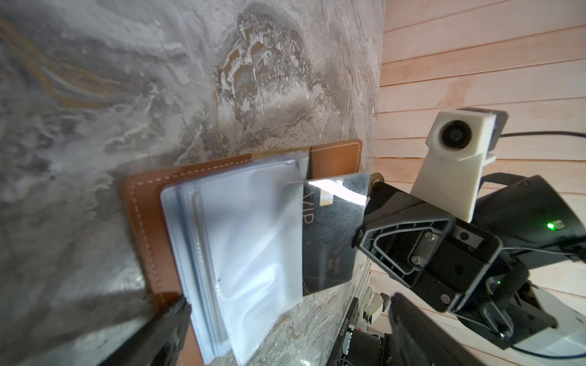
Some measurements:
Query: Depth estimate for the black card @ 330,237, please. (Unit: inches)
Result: 5.4 inches
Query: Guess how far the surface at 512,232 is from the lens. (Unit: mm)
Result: 188 millimetres
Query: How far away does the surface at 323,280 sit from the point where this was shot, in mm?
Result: 146 millimetres
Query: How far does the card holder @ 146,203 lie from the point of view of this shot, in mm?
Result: 77 millimetres
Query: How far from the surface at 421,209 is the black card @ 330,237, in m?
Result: 0.083 metres
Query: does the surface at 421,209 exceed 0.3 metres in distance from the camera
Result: No
